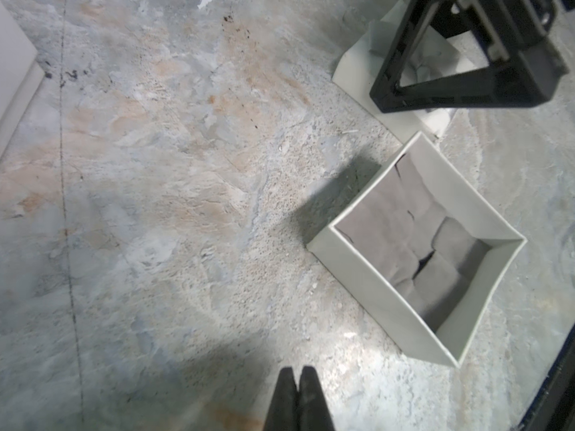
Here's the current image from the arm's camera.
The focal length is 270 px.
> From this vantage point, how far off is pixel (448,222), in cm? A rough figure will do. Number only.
14
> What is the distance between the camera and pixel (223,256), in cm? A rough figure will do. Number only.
13
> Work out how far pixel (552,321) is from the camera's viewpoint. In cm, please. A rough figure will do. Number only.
16
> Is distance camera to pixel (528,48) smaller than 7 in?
yep
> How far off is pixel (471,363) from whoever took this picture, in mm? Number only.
138
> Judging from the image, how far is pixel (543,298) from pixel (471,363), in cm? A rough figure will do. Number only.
7
